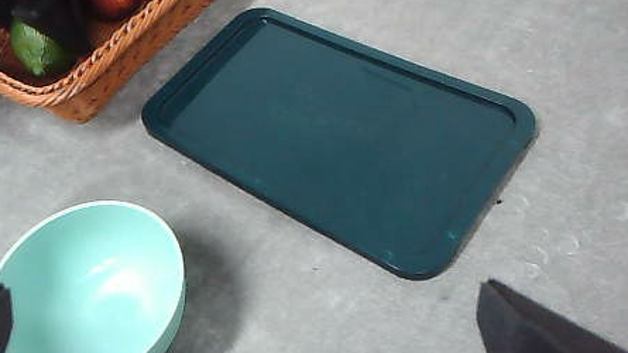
To slide the bowl at pixel (93, 277) toward the centre of the photo, which side of it should you push on, right or left?
left
To tow the bowl at pixel (93, 277) further from the centre of the photo, which side of it should the rope be tied to, left or right?
left
